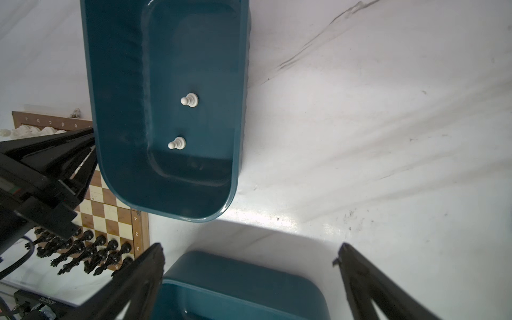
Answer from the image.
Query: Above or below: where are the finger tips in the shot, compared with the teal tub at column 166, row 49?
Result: Below
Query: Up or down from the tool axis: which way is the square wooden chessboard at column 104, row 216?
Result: Down
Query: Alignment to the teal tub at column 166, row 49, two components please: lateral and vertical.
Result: 101 millimeters to the left / 93 millimeters up
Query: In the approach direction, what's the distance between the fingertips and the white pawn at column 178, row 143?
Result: Approx. 158 millimeters
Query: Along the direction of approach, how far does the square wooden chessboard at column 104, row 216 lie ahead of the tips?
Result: Approx. 154 millimeters
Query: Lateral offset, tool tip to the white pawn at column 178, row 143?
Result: 92 millimeters to the left
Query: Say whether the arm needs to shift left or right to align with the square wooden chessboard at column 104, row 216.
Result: Left
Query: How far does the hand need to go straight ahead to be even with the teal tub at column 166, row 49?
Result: Approx. 192 millimeters
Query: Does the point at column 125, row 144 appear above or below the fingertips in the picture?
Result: Above
